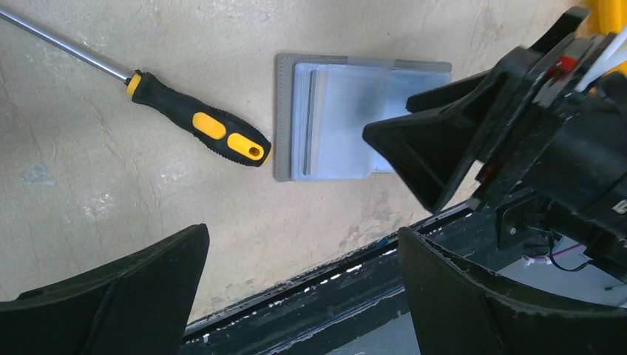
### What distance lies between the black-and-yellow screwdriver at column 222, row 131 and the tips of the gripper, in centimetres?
11 centimetres, roughly.

